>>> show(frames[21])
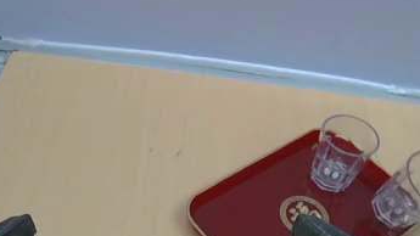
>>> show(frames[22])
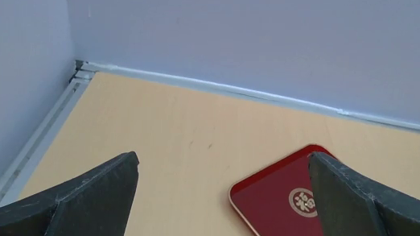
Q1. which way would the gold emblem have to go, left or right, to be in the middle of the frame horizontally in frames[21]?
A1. left

